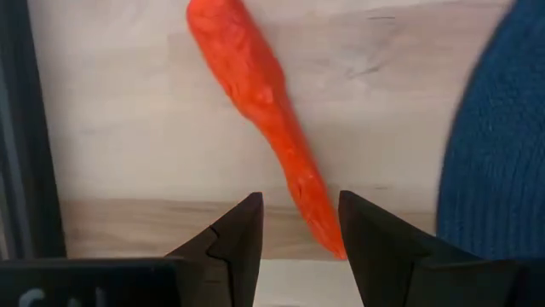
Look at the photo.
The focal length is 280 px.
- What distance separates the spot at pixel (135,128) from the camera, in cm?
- 16.9 centimetres or so.
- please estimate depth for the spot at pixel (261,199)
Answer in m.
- About 0.097 metres.
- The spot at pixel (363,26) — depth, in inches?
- Depth: 5.5 inches.
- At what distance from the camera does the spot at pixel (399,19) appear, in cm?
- 13.6 centimetres from the camera.
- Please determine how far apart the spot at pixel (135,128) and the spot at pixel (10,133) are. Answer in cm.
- 7.8 centimetres
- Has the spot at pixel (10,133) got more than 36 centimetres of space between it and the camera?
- no
